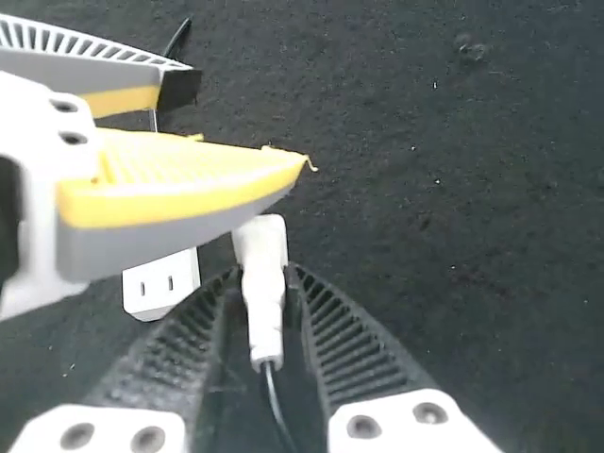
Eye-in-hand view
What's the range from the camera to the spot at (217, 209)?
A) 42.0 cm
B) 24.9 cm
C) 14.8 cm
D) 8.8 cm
D)
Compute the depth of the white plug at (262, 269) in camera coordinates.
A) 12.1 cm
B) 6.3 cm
A)
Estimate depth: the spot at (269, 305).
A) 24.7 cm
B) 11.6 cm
B)
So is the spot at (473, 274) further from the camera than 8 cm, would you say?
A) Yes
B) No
A)
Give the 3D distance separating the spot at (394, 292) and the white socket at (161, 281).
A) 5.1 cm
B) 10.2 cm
B)
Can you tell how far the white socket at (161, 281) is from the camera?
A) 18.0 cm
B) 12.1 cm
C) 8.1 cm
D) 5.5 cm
A)
